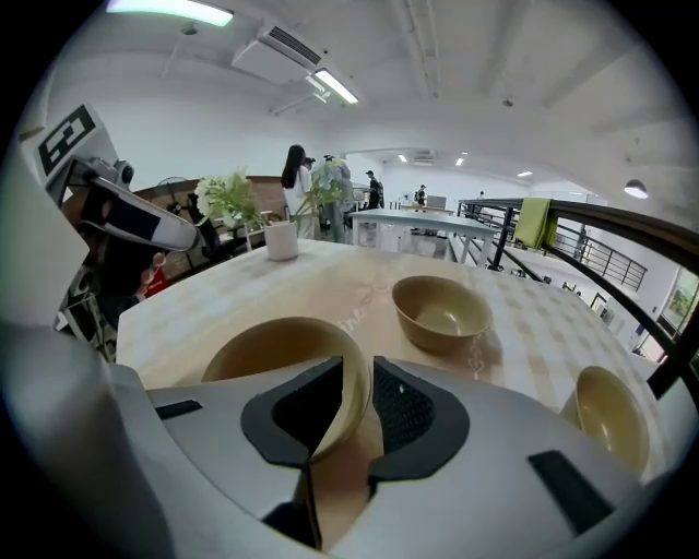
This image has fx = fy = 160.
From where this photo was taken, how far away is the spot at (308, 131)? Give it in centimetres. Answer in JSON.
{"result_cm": 296.7}
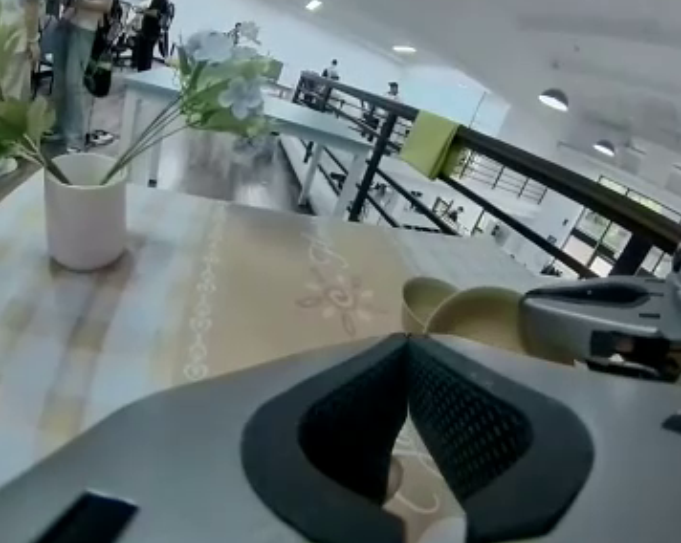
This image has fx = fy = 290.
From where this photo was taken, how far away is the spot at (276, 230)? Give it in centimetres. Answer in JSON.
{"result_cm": 43.9}
